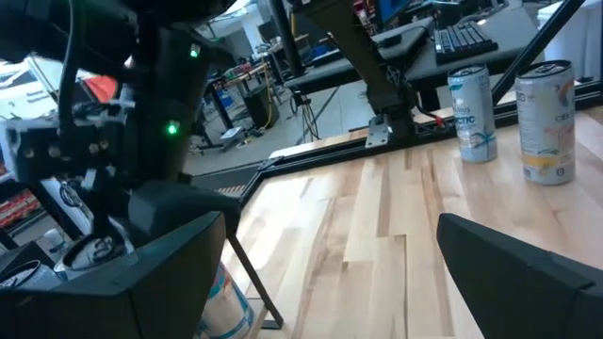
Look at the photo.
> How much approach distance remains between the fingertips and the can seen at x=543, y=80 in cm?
27.9 centimetres
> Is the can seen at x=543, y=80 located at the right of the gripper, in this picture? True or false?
True
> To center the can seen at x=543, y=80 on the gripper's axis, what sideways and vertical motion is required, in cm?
Right: 27.3 centimetres; up: 3.6 centimetres
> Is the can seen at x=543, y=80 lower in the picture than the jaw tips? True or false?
False
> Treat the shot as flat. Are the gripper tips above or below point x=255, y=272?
Above
